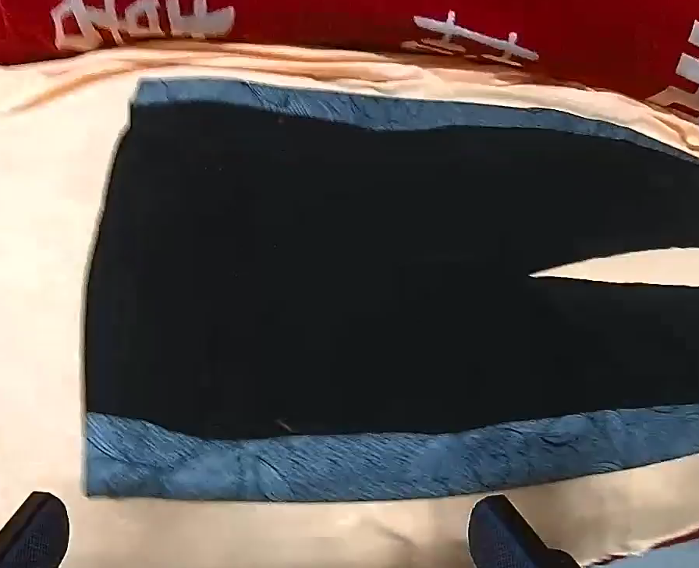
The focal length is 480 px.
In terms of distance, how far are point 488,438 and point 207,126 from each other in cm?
32.9

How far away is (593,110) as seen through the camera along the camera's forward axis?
511 mm

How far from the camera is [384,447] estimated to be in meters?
0.301

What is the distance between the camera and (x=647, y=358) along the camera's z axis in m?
0.369

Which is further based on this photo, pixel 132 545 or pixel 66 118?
pixel 66 118

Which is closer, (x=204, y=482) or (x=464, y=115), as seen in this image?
(x=204, y=482)

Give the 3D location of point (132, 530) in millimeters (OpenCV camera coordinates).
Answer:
(-142, 163, 267)

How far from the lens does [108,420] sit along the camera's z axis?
26.9cm

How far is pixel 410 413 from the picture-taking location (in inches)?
12.31

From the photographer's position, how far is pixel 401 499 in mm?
295

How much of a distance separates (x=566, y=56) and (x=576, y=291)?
284 millimetres

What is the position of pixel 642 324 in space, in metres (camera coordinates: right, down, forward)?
(0.272, 0.026, 0.385)

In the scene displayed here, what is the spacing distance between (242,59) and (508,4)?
0.277m

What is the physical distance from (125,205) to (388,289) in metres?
0.210

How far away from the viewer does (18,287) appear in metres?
0.308

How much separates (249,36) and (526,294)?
13.79 inches

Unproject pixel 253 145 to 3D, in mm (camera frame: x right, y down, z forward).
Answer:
(-77, -118, 391)

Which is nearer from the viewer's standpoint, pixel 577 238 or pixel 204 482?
pixel 204 482

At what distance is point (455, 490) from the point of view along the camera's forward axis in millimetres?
300

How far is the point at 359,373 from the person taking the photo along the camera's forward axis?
1.047ft

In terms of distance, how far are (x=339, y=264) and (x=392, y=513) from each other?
177 millimetres
